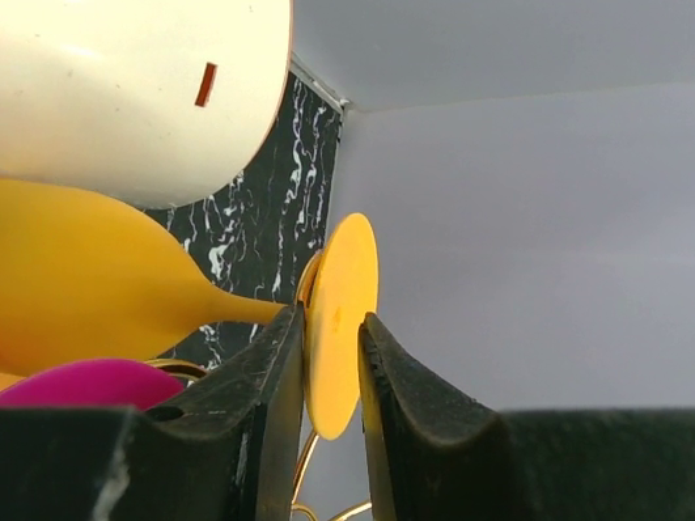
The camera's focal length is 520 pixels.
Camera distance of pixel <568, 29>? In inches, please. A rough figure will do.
24in
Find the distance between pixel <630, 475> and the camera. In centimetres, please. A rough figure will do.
3cm
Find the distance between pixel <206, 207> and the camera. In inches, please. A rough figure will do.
23in
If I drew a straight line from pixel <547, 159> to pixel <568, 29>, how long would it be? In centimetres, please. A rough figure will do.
18cm
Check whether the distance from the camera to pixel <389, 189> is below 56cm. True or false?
false
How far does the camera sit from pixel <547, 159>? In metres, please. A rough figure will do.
0.73m
